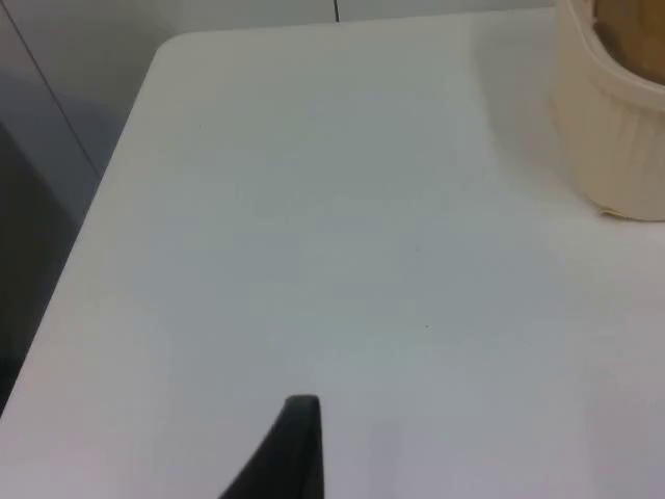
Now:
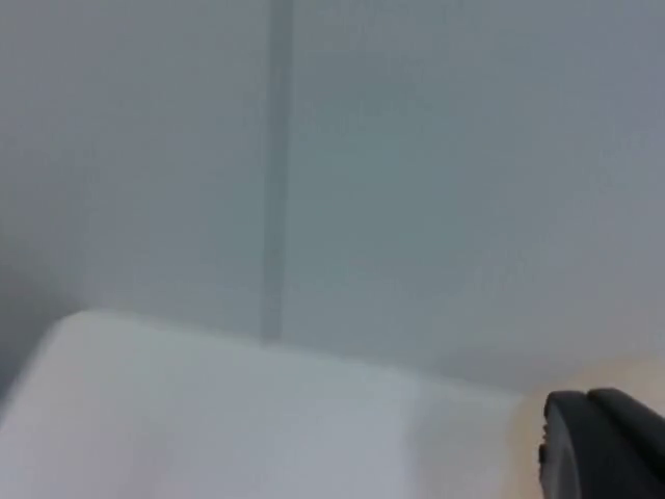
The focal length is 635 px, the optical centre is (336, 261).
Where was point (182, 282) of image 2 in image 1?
out of view
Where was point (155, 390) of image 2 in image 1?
[256, 67]
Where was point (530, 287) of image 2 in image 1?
out of view
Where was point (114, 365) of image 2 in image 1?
[217, 59]
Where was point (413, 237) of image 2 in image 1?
out of view
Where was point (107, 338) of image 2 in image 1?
[205, 45]
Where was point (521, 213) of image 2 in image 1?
out of view
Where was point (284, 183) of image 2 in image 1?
out of view
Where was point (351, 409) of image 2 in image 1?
[427, 43]
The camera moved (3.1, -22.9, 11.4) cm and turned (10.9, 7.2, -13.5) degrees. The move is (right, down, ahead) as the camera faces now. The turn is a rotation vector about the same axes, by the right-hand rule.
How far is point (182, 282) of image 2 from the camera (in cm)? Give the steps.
Same point in image 1: out of view, so can't triangulate
Depth ≈ 63.5 cm
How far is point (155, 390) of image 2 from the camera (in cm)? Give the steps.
Same point in image 1: (256, 67)
Lens distortion: small
With the camera's turn undone = (256, 67) rotated by (-10.9, -7.2, 13.5) degrees = (212, 168)
Shift in y = 168 - 390 = -222 px
Pixels from centre = 168 - 261 = -93 px
Depth = (focal length × move down - pixels from centre × move ahead) / shift = (635 × (-22.9) - (-93) × 11.4) / (-222) = (-14541.5 - (-1060.2)) / (-222) = -13481.3 / (-222) = 60.7 cm
